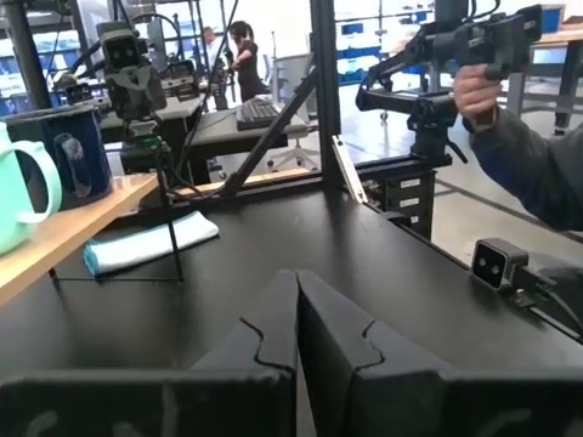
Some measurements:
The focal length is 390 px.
Please tell me the depth of pixel [445, 243] as seen from the camera. Give it in cm. Roughly is fine. Answer: Roughly 213 centimeters.
Assess if pixel [54, 321] is at a larger distance from the camera than pixel [201, 203]. Answer: No.
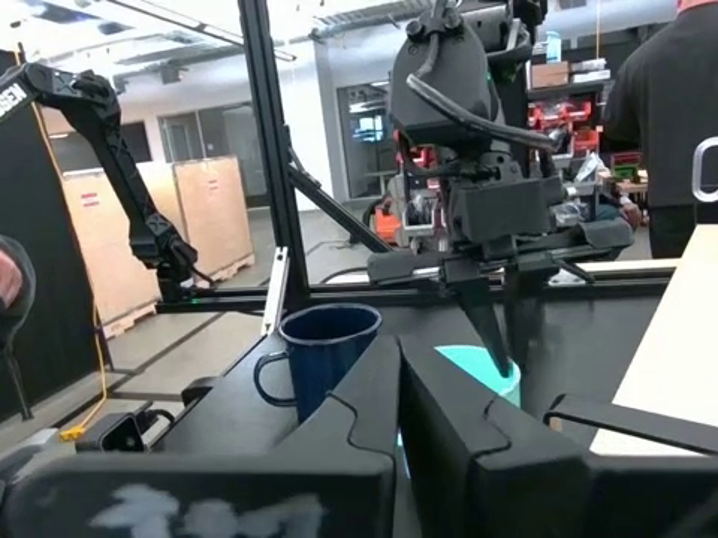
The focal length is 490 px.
Please tell me the depth of pixel [337, 26] as seen from the camera. Give it in cm. Roughly is fine. Answer: Roughly 460 centimeters.
Assess if pixel [126, 396] is at a larger distance from the camera than pixel [172, 44]. Answer: No.
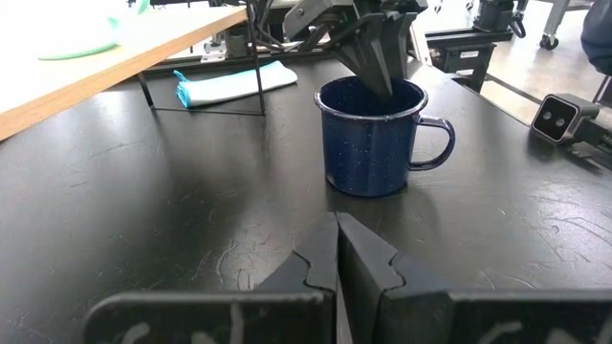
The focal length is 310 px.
Please tell me the depth of pixel [480, 126] as seen from the camera. Give it in cm. Roughly is fine. Answer: Roughly 39 centimeters.
Assess if pixel [242, 174] is at a larger distance from the camera than pixel [128, 270]. Answer: Yes.
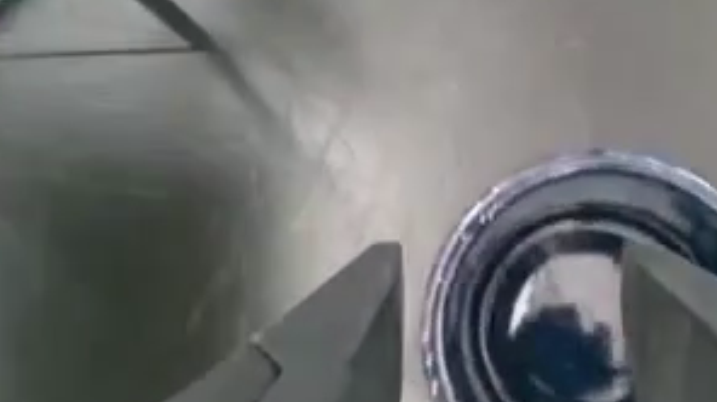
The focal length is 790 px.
Please tell me the depth of pixel [703, 364] as seen from the camera. Give it in cm. Roughly is fine. Answer: Roughly 8 centimeters.
Assess if pixel [689, 224] is at a larger distance from the camera than pixel [279, 270]. Answer: No.
